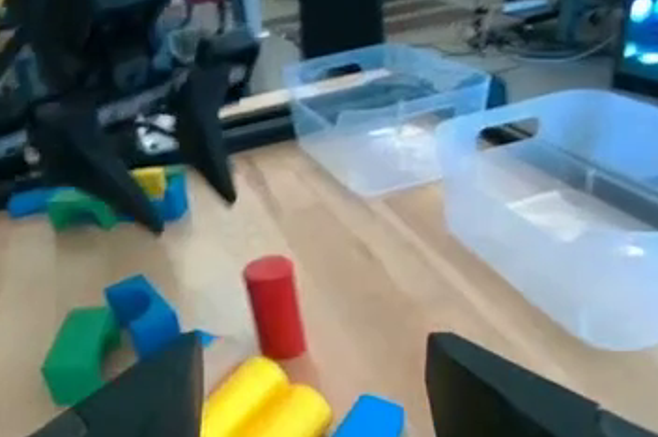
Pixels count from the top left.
The axial distance from the jaws to the red cylinder is 22.6 cm.
Taken left-right from the claw, the green block at (90, 333) is located 11.4 cm to the left.
The approach depth from the fingertips to the green block at (90, 333) is about 24.6 cm.
The TCP must translate sideways to align with the red cylinder, by 0.3 cm to the left.
